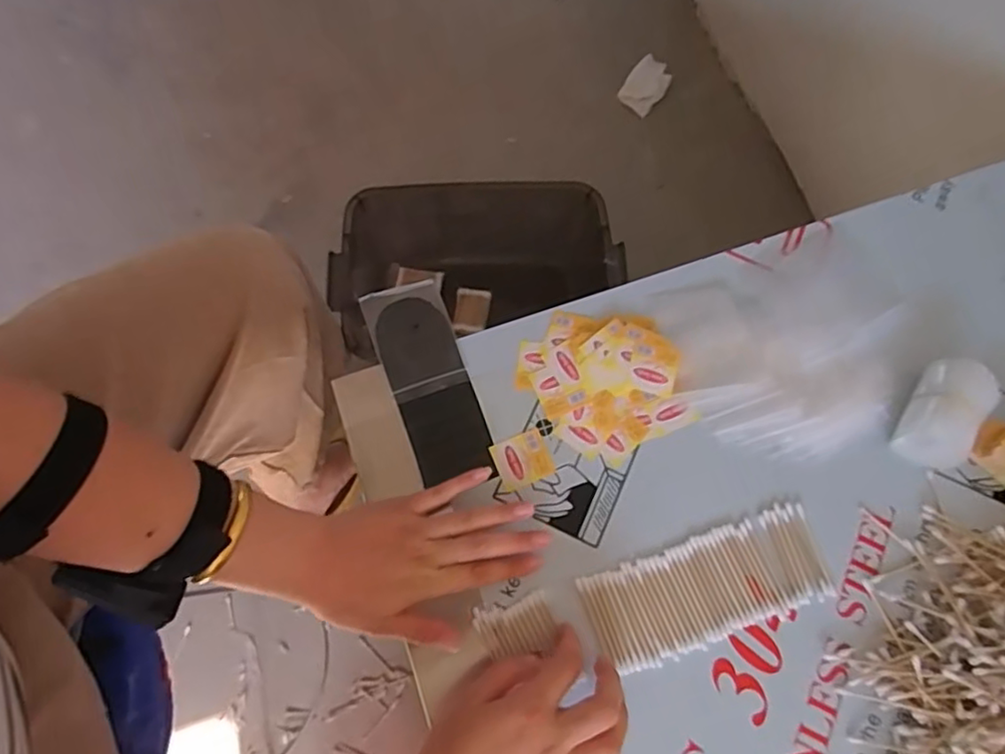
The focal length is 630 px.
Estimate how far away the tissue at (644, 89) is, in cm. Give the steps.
Edges: (663, 62), (628, 107)
Actual size ≈ 10.5 cm
Size in pixels = √((663 - 628)² + (107 - 62)²) = 57 px
Distance from the camera = focal length × actual size / size in pixels = 630 × 10.5 / 57 = 116.1 cm
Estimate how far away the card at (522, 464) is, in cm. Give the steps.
Edges: (497, 471), (549, 448)
Actual size ≈ 4.5 cm
Size in pixels = √((549 - 497)² + (471 - 448)²) = 57 px
Distance from the camera = focal length × actual size / size in pixels = 630 × 4.5 / 57 = 49.7 cm
